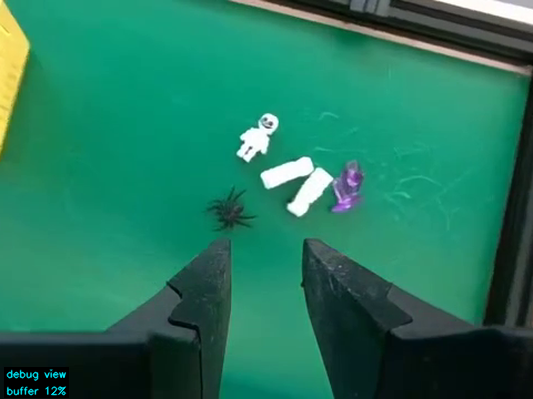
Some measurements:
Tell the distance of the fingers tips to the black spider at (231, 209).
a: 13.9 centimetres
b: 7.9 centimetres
a
